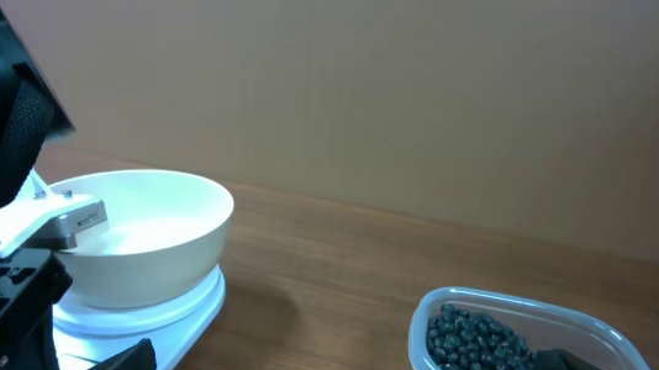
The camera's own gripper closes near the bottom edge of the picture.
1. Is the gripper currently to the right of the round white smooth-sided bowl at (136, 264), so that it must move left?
yep
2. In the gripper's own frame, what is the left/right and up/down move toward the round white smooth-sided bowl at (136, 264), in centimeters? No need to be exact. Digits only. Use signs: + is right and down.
-15, 7
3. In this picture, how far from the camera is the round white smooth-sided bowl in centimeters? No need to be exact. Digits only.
28
